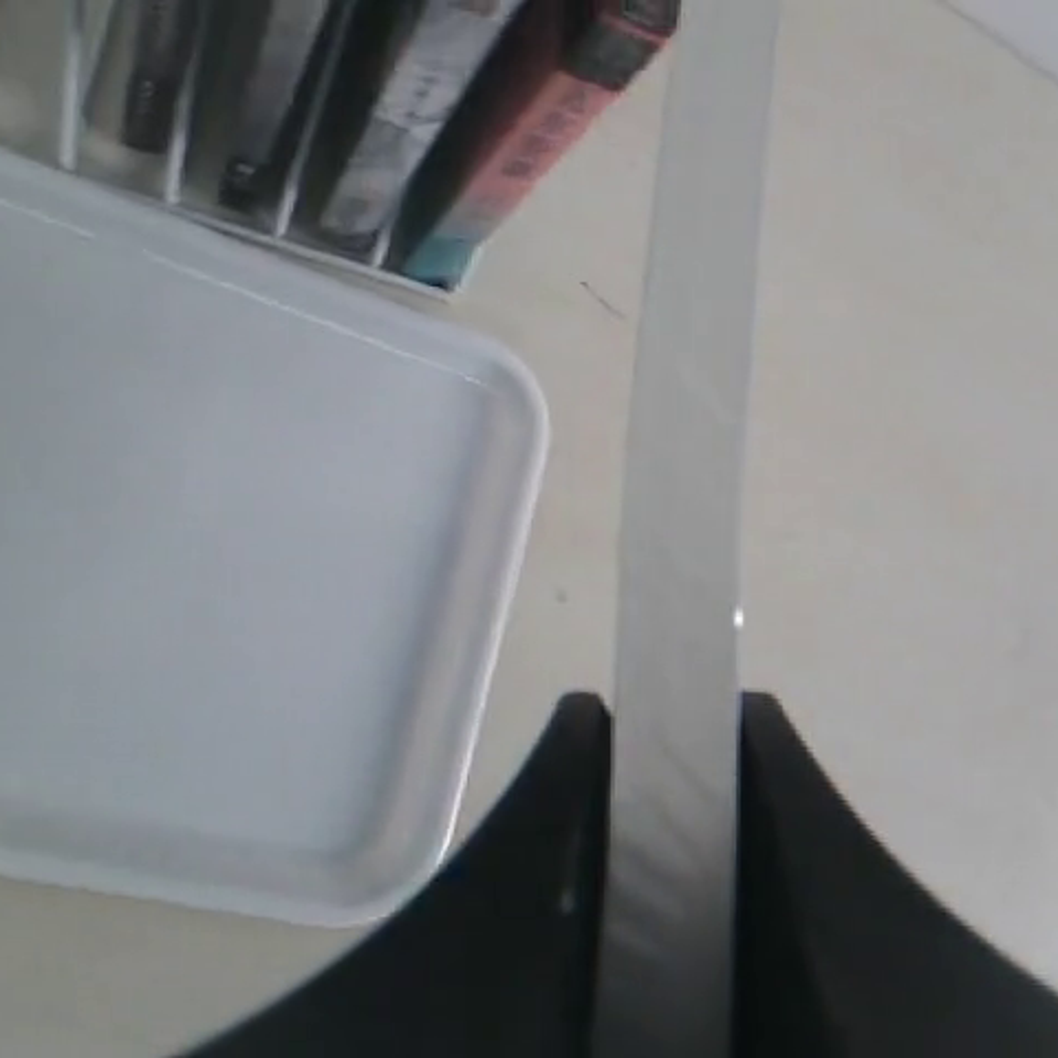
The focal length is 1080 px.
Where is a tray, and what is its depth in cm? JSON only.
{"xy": [258, 479], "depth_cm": 34.5}
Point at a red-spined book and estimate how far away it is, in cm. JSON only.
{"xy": [567, 60], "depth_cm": 25.4}
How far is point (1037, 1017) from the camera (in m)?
0.06
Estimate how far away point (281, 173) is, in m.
0.34
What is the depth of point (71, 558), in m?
0.32
